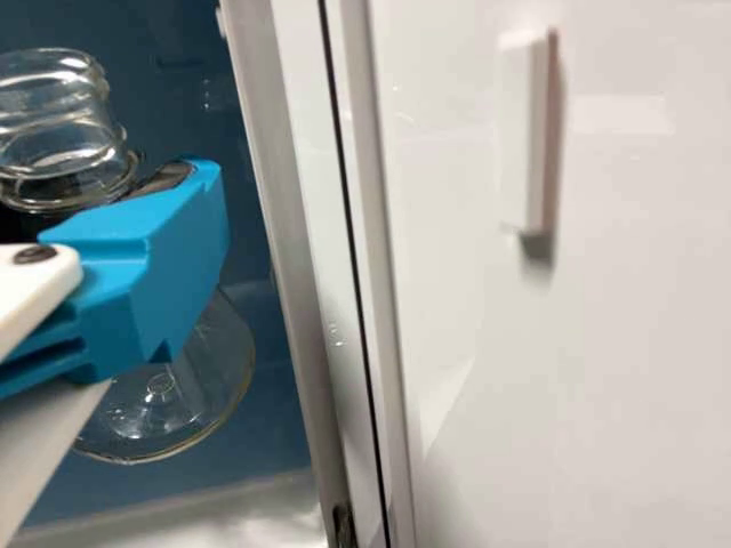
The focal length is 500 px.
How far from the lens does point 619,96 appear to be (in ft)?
0.246

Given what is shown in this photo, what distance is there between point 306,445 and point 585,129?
0.970ft

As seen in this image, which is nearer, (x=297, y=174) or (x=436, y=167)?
(x=436, y=167)

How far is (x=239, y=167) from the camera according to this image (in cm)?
36.3

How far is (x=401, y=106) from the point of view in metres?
0.115

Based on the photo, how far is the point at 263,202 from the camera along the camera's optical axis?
17.3 cm

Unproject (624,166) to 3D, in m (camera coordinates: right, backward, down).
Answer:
(0.040, -0.077, -0.017)

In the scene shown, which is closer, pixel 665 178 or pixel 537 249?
pixel 665 178

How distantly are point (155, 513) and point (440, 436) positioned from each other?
0.752ft

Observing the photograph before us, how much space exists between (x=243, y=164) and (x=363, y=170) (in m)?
0.256

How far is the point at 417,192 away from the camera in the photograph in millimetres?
120

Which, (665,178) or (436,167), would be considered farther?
(436,167)

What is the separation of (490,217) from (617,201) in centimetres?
2.7

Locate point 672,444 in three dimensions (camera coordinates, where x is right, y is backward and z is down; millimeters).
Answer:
(52, -85, 29)

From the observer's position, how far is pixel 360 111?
0.404ft

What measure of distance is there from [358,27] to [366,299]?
0.234ft

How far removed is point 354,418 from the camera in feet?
0.597

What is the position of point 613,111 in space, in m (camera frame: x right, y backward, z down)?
(0.038, -0.076, -0.025)

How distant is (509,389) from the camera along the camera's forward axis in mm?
114

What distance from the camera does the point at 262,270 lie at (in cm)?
39.6

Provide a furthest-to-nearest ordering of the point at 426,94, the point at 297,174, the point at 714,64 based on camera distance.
the point at 297,174 > the point at 426,94 > the point at 714,64

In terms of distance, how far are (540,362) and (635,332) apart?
0.023 meters

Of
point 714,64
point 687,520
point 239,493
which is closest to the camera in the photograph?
point 714,64
